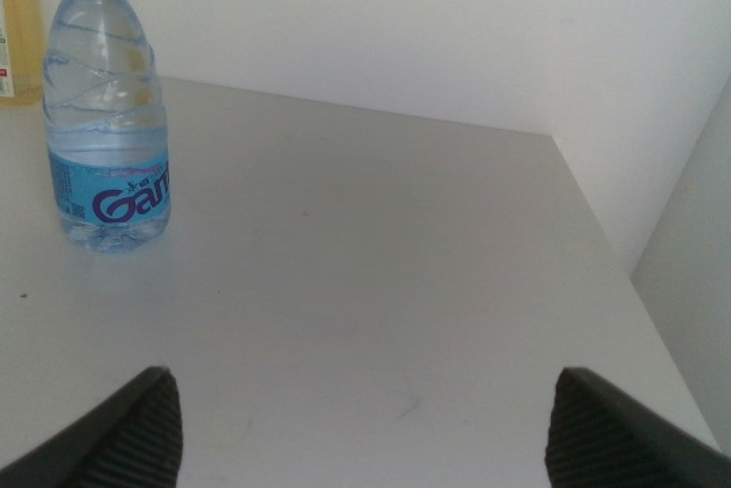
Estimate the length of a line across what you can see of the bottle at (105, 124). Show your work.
Physical span ≈ 6.2 cm
Edge pixels: (47, 130), (165, 119)
Apparent span = √((165 − 47)² + (130 − 119)²) = 119 px
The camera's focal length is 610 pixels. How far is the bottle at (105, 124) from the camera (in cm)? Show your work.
Distance = focal length × physical span / apparent span = 610 × 6.2 / 119 = 31.8 cm
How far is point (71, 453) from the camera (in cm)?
8.3
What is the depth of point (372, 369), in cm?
31.9
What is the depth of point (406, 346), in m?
0.339
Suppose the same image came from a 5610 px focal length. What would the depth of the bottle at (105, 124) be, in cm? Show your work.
Distance = focal length × physical span / apparent span = 5610 × 6.2 / 119 = 292.3 cm
